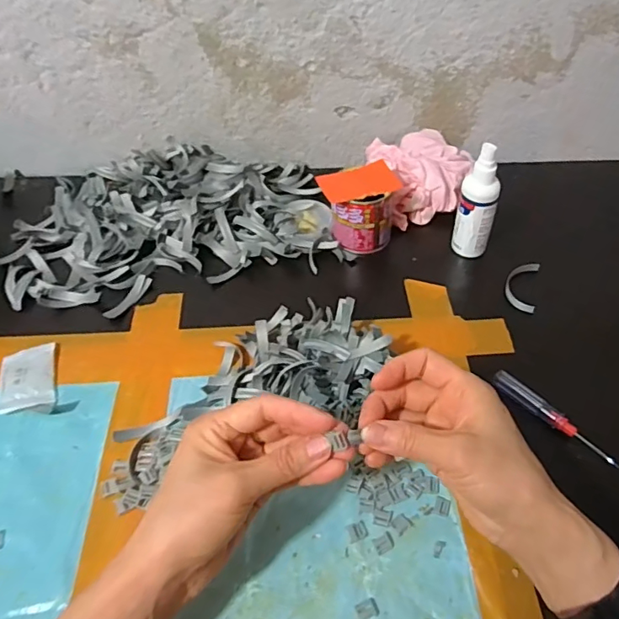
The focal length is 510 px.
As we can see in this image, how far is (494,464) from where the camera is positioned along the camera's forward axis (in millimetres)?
277

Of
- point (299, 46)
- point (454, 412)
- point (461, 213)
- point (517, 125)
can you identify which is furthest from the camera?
point (517, 125)

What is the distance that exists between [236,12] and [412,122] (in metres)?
0.229

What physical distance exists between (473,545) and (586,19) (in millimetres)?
565

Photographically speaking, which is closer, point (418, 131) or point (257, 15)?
point (257, 15)

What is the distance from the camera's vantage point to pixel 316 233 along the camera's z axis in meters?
0.561

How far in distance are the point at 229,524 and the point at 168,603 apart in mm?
54

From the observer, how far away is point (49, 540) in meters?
0.388

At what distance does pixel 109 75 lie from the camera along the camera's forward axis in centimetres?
59.3

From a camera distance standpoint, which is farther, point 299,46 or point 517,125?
point 517,125

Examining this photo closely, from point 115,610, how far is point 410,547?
18.5 cm

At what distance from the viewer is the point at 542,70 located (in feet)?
1.859

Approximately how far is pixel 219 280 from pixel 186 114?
21.5 centimetres

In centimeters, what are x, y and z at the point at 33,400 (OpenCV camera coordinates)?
(-21.3, 7.3, 46.3)

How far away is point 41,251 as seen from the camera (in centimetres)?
58.4

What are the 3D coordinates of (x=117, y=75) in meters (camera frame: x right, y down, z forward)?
(-0.194, -0.253, 0.592)

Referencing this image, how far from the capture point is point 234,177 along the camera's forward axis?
60.3 centimetres

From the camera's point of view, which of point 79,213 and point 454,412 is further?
point 79,213

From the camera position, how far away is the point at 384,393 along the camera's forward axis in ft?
1.080

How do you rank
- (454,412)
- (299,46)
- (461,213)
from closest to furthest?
(454,412) → (461,213) → (299,46)

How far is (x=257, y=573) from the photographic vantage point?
360 millimetres

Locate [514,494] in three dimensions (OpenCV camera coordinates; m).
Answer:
(0.119, 0.106, 0.272)

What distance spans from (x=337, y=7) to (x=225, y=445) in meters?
0.459
